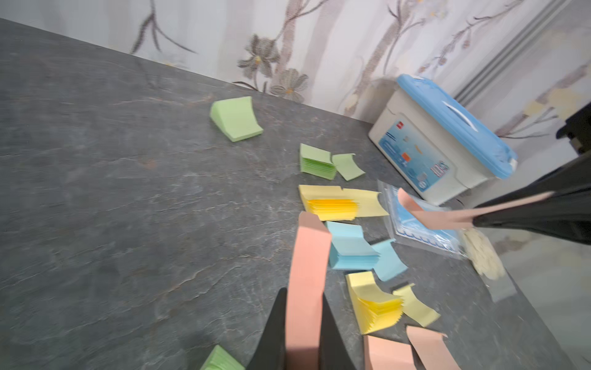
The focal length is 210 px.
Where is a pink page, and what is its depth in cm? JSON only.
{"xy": [296, 321], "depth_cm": 6.8}
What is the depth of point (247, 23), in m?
0.448
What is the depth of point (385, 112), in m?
0.593
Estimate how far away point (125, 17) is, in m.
0.388
